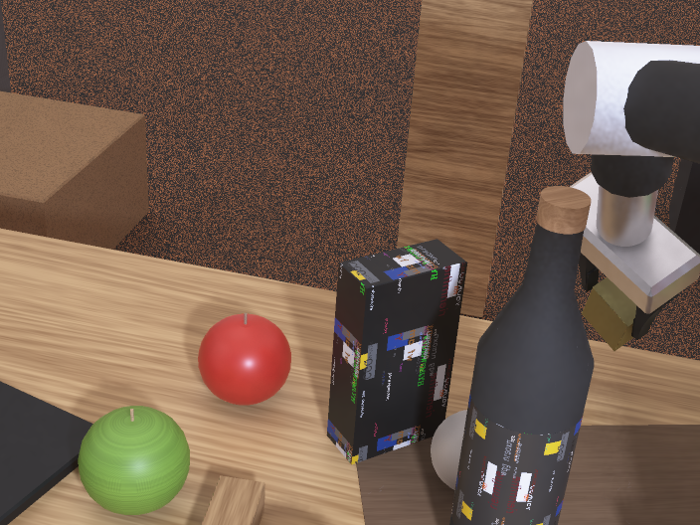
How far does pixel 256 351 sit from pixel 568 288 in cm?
32.1

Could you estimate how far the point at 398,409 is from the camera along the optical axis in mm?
839

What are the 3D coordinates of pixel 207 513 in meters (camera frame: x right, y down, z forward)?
(-0.104, 0.184, 0.746)

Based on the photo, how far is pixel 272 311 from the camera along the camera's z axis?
1.037m

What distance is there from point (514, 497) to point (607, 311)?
272 mm

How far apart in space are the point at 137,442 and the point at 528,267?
313 millimetres

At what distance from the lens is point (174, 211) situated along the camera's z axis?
2.515 m

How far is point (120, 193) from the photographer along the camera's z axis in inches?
91.19

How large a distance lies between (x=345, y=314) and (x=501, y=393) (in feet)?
0.589

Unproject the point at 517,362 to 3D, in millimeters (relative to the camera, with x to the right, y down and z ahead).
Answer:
(105, 62, 641)

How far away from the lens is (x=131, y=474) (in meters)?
0.736

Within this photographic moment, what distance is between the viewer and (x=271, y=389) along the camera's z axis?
34.57 inches

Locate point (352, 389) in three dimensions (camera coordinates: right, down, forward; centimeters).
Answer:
(0.2, 10.0, 81.1)

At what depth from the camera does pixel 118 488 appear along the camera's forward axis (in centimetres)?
73.8

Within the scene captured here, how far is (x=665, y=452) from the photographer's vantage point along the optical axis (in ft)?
2.896

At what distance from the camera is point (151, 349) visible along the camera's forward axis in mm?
967

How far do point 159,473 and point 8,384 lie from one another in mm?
237
